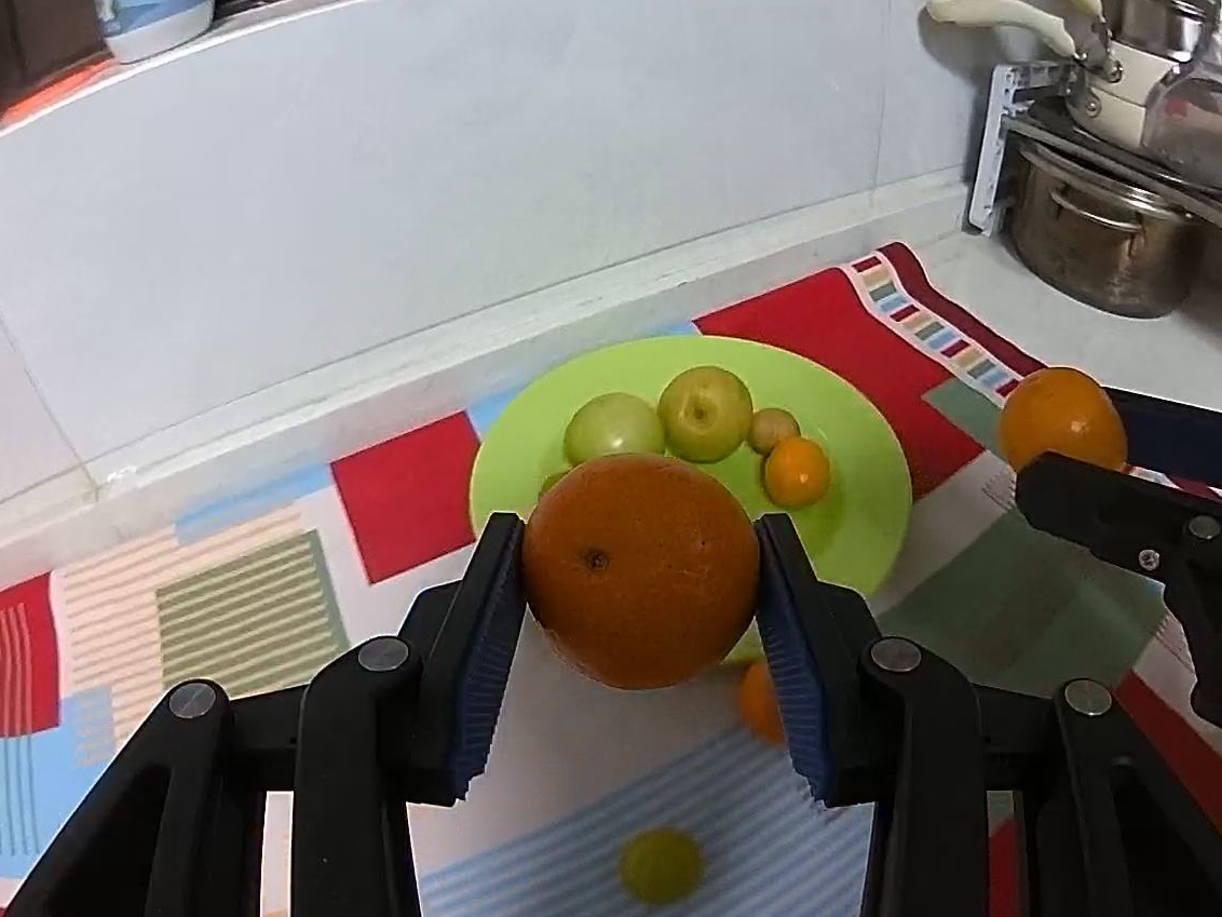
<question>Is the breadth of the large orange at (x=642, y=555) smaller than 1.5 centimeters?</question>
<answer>nope</answer>
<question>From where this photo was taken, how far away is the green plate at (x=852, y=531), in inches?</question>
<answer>11.6</answer>
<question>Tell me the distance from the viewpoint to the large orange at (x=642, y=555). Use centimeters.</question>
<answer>9.7</answer>
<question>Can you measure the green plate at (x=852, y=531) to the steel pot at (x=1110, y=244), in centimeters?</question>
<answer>34.9</answer>
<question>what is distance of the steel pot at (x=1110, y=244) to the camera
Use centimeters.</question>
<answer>42.4</answer>
